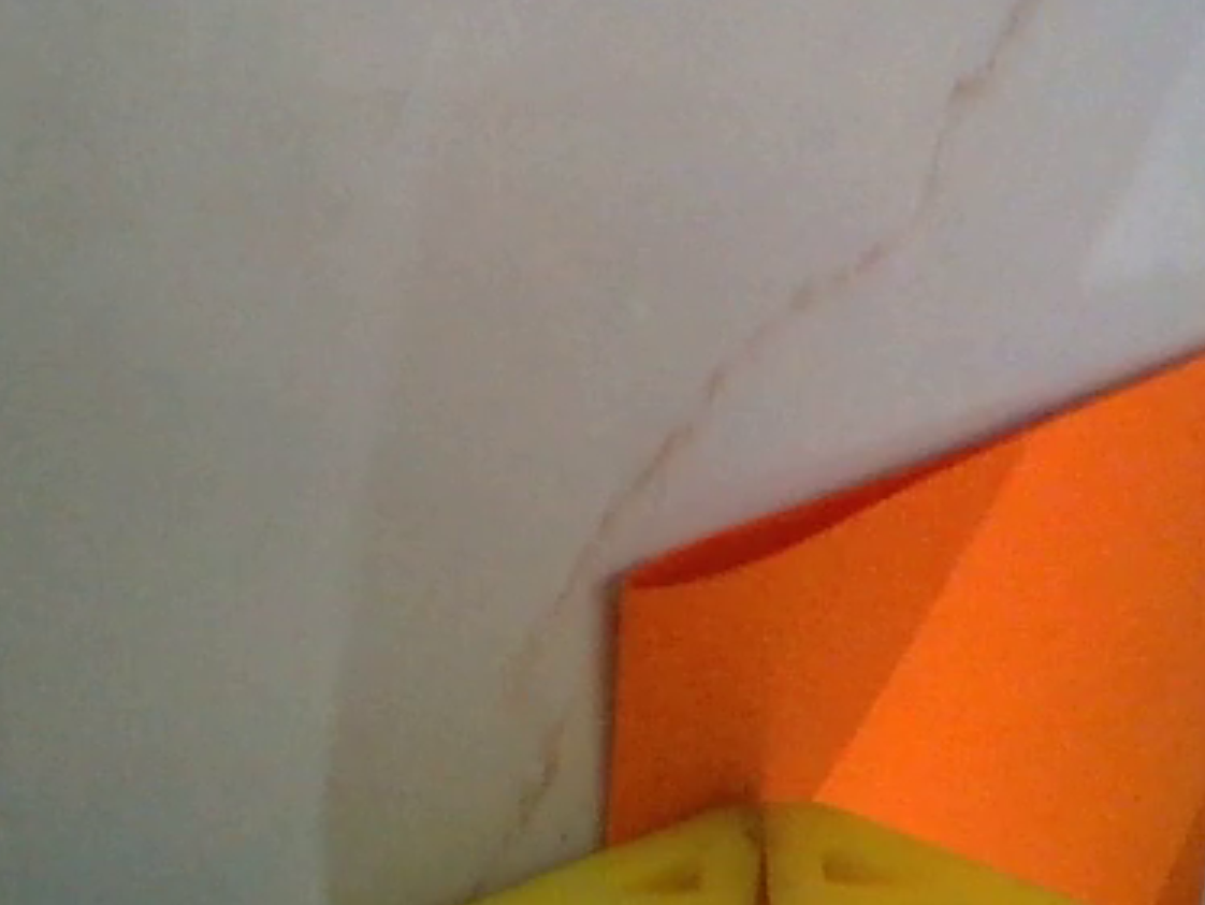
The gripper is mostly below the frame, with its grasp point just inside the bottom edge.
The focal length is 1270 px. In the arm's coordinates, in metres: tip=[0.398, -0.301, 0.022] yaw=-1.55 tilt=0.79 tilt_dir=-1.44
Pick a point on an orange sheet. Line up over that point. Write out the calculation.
Orange sheet: at (981, 652)
Spot straight below the gripper: (752, 862)
Error right in the image ~ 0.026 m
Error up in the image ~ 0.006 m
Image right, in the arm's axes = (cos(yaw), sin(yaw)) = (cos(-1.55), sin(-1.55)) = (0.021, -1.000)
Image up, in the arm's axes = (-sin(yaw), cos(yaw)) = (1.000, 0.021)
Move = error right * image right + error up * image up = 0.026 * (0.021, -1.000) + 0.006 * (1.000, 0.021) = (0.007, -0.026) m
New position = tip + move = (0.398, -0.301) + (0.007, -0.026) = (0.405, -0.327) m
Length of the move = sqrt(0.007**2 + (-0.026)**2) = 0.027 m
Lined up to begin with (within 0.02 m)? 0.027 >= 0.02, so no
